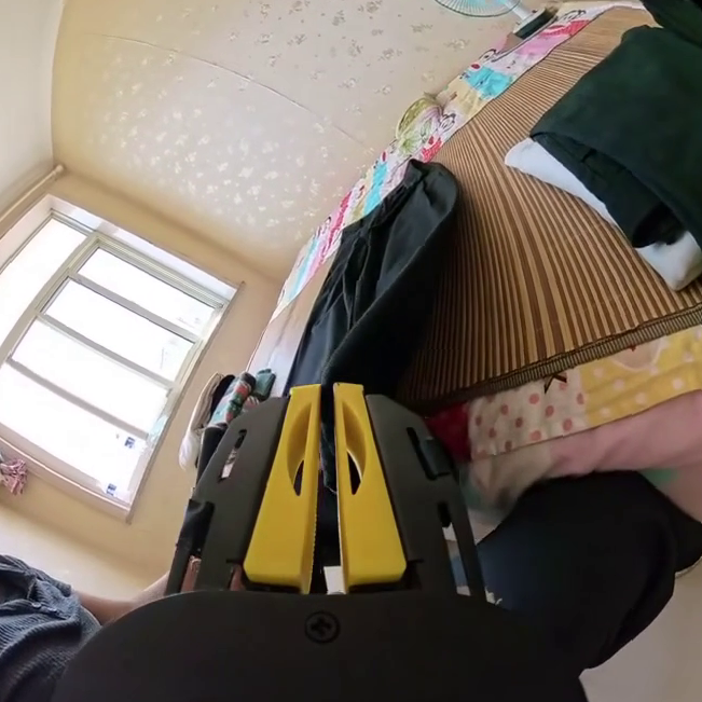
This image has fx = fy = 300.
<question>Camera-to-point column 482, row 224 range, in m?</question>
<answer>~0.41 m</answer>
<question>In this picture, how far from the camera is point column 510, row 246, in m?</question>
<answer>~0.33 m</answer>
<question>nearer the camera? point column 293, row 305 or point column 555, row 187</question>
<answer>point column 555, row 187</answer>
<question>Let me know the depth of point column 520, row 269. Give it in m.</question>
<answer>~0.30 m</answer>
<question>For this image, determine the depth of point column 177, row 225. Give it in m.</question>
<answer>~2.15 m</answer>
<question>how far away is point column 550, row 397 from the camera in this shot
Give it in m.</question>
<answer>~0.21 m</answer>
